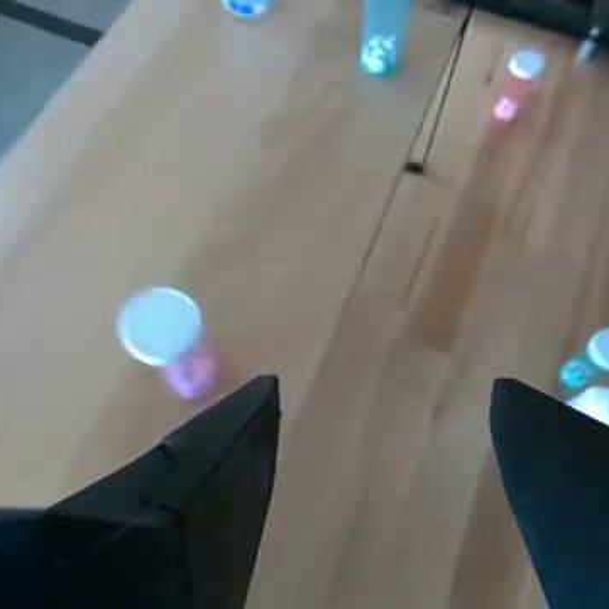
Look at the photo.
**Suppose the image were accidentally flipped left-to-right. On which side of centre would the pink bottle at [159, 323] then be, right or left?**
Right.

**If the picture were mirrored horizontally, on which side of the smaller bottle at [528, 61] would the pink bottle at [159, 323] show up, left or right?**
Right.

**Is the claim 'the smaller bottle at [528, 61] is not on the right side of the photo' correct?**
No.

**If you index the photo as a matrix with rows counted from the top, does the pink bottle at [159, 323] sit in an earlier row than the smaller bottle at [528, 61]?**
No.

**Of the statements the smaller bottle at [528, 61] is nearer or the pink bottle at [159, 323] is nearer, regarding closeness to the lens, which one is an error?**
The smaller bottle is nearer.

